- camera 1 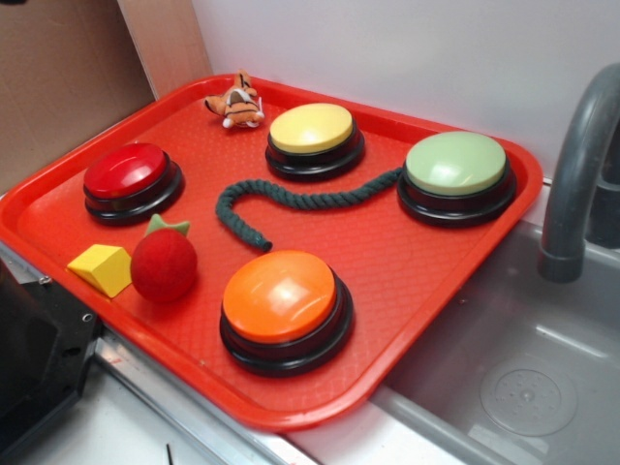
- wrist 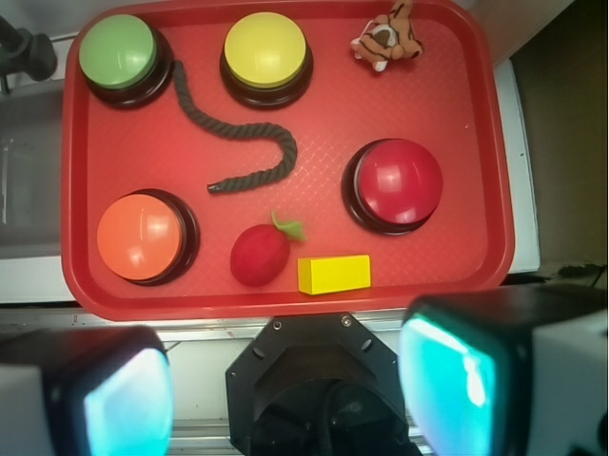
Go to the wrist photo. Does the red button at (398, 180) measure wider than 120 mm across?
no
